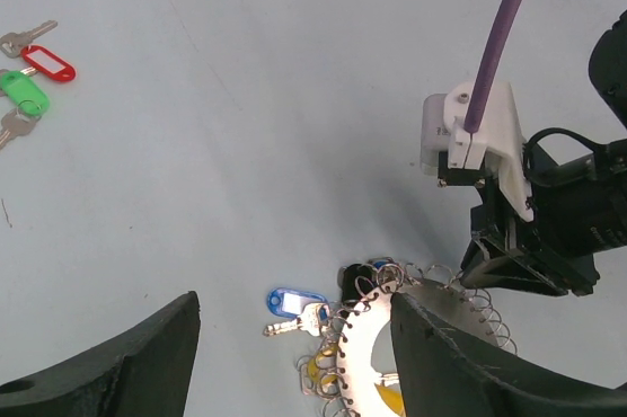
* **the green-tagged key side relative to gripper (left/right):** Left
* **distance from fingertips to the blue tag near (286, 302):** 19.2cm
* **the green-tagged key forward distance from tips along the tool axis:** 24.3cm
